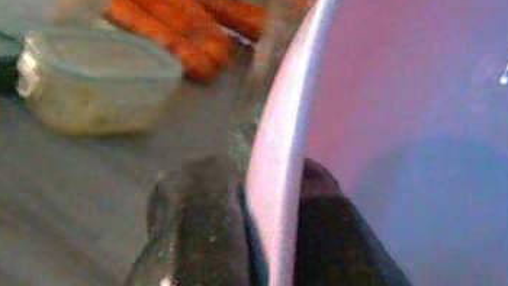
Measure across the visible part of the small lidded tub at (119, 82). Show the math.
Physical size: about 9.0 cm
Opposite edges: (18, 82), (180, 82)
Apparent size = 180 - 18 = 162 px
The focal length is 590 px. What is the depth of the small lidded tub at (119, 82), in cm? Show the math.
Distance from the camera = focal length * physical size / apparent size = 590 * 9.0 / 162 = 32.8 cm
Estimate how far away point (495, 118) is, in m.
0.14
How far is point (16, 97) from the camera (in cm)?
33.7
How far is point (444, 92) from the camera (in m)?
0.14
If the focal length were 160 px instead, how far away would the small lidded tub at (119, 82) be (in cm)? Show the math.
Distance from the camera = focal length * physical size / apparent size = 160 * 9.0 / 162 = 8.9 cm
